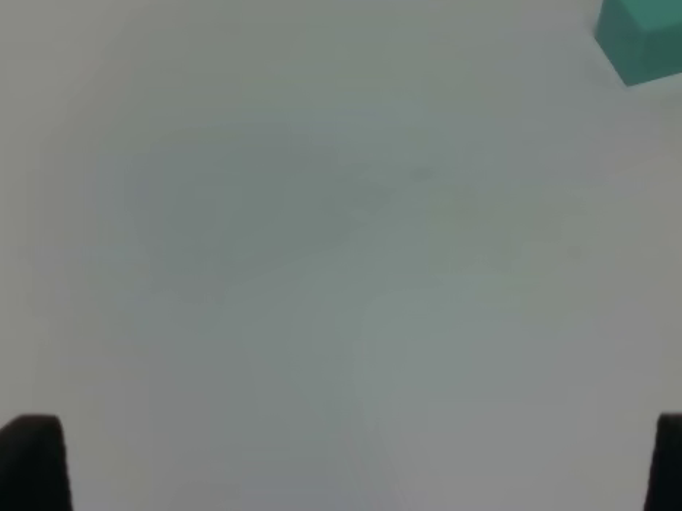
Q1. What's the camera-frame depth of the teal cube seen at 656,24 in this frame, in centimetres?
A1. About 43.8 centimetres.

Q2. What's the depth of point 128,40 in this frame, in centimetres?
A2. About 50.2 centimetres.

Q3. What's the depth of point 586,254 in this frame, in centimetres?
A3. About 41.0 centimetres.

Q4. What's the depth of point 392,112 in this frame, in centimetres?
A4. About 46.1 centimetres.

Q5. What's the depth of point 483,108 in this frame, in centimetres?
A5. About 45.9 centimetres.

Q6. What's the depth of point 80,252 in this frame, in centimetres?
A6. About 42.6 centimetres.

